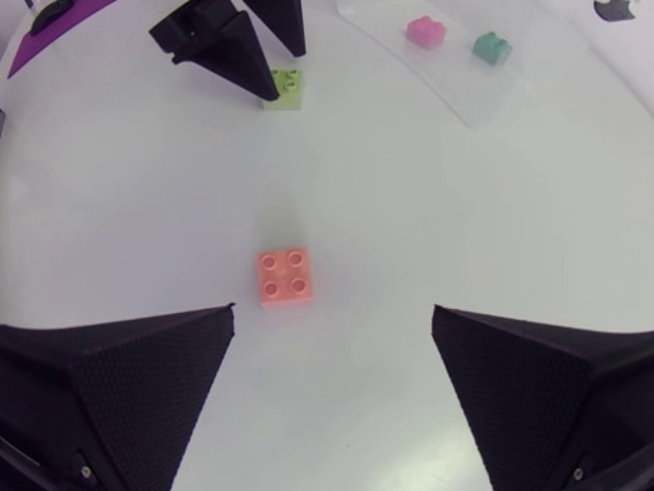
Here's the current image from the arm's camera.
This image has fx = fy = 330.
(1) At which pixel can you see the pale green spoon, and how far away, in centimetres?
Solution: Pale green spoon not found.
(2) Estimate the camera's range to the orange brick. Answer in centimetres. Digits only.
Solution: 19.0
